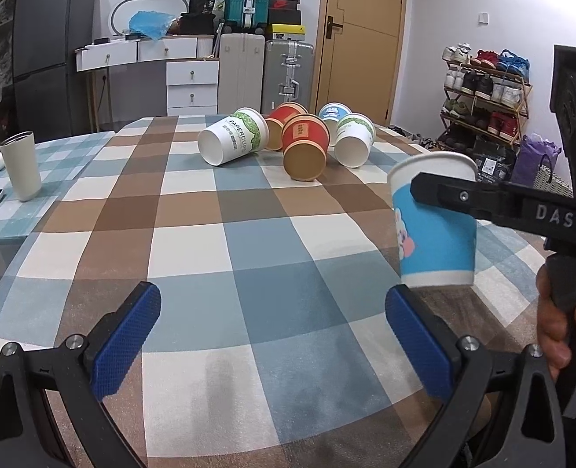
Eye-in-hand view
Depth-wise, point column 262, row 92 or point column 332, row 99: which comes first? Point column 262, row 92.
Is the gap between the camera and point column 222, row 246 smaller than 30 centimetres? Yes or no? Yes.
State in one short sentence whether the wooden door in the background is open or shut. The wooden door is shut.
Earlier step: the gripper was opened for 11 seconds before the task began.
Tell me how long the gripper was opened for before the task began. 11 seconds
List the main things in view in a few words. Cups, checked tabletop, grippers, suitcases, drawers, door, shoe rack
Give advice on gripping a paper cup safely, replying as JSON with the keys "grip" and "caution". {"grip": "close gently around the sides of the cup", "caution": "avoid squeezing hard, as thin walls can crumple"}
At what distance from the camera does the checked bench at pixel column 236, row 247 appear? 23 centimetres.
